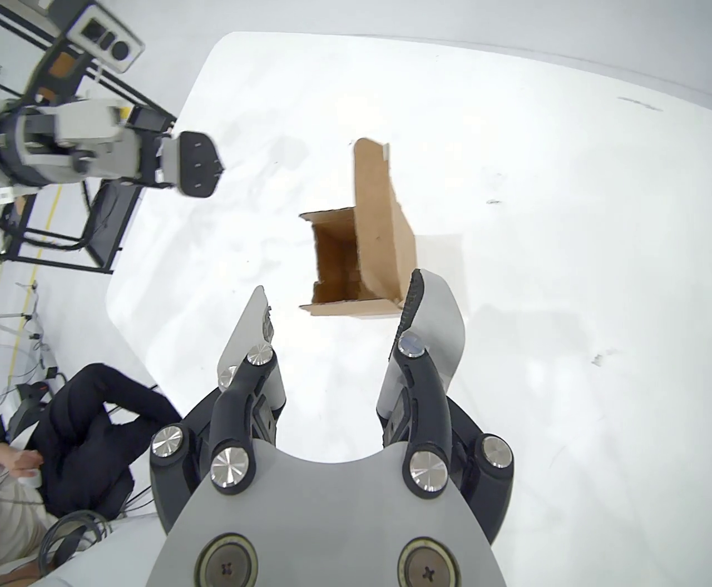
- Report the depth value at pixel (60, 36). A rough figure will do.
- Pixel (60, 36) sits about 17 centimetres away.
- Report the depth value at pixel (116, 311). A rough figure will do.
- Pixel (116, 311) sits about 53 centimetres away.
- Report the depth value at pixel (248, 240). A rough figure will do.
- Pixel (248, 240) sits about 38 centimetres away.
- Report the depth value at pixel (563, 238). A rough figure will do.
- Pixel (563, 238) sits about 22 centimetres away.
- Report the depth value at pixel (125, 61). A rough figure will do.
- Pixel (125, 61) sits about 22 centimetres away.
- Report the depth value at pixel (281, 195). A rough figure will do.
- Pixel (281, 195) sits about 37 centimetres away.
